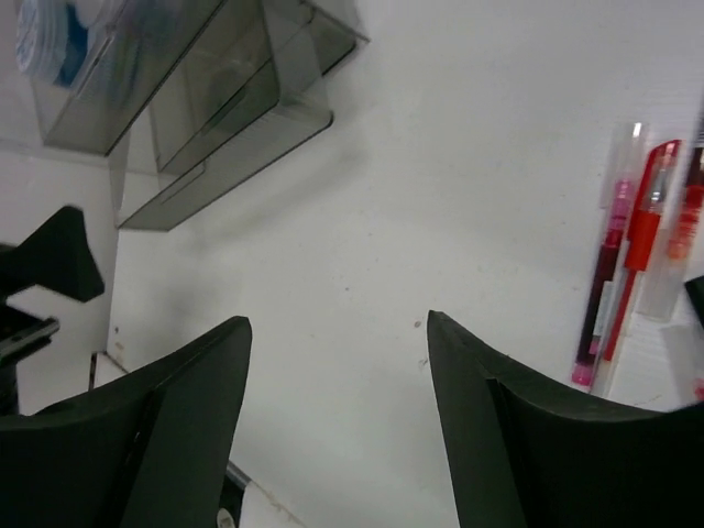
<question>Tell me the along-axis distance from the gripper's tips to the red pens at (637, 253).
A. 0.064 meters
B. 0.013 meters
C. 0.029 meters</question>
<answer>A.</answer>
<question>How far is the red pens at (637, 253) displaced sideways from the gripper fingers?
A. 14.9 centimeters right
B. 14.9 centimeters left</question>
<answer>A.</answer>
